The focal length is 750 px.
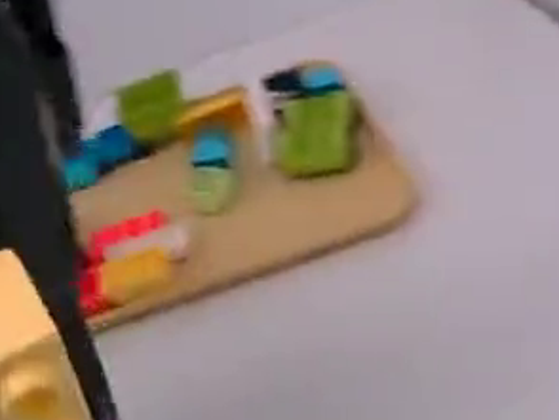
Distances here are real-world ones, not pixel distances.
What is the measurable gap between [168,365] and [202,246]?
10.8cm

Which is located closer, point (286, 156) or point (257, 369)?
point (257, 369)

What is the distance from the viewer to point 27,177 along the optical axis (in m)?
0.14

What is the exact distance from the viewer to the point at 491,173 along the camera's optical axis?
0.54 metres

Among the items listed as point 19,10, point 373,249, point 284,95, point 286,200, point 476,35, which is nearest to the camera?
point 19,10

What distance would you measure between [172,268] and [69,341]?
1.360ft

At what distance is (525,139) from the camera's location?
55.9 cm

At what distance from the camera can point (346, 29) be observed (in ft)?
2.57

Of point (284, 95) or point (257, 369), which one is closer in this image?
point (257, 369)

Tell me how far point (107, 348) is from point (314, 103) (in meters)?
0.26

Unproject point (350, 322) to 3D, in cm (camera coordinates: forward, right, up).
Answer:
(46.9, 4.3, -6.9)

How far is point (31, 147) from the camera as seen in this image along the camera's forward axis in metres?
0.14

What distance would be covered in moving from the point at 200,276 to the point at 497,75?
0.30 metres

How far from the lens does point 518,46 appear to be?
661 mm

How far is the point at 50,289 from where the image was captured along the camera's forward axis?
0.440ft

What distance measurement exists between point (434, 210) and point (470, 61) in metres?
0.20

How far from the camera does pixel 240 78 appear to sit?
76.5cm

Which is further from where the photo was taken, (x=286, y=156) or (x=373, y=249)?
(x=286, y=156)

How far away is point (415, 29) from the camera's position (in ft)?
2.43

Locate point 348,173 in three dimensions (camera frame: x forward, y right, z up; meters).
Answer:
(0.579, 0.052, 0.028)

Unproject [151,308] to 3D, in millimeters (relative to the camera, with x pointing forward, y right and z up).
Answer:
(521, -90, -69)

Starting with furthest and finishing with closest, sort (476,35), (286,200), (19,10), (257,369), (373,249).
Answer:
(476,35) → (286,200) → (373,249) → (257,369) → (19,10)

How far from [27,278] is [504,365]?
0.35 metres
